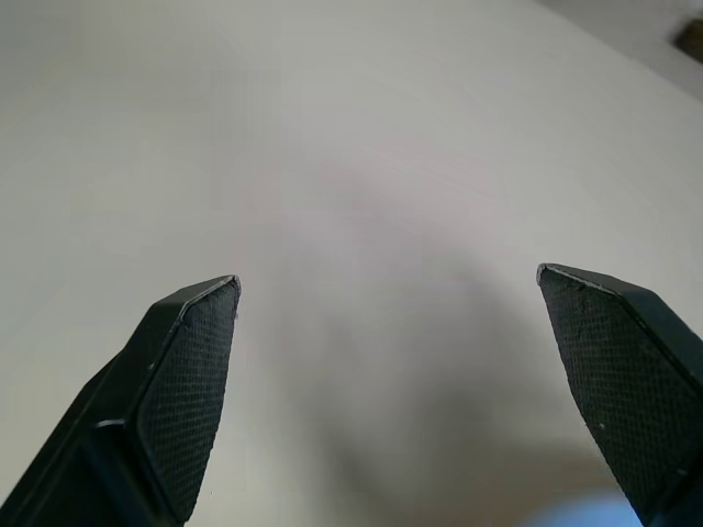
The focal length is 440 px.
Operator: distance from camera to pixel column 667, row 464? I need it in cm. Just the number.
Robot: 6.2
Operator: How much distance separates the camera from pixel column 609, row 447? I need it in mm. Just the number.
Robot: 76
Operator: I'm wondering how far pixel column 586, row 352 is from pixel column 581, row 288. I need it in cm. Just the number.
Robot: 1.2
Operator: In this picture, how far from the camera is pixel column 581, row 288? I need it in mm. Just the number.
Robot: 83
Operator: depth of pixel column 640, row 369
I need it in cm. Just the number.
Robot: 6.7
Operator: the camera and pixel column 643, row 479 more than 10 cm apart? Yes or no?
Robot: No
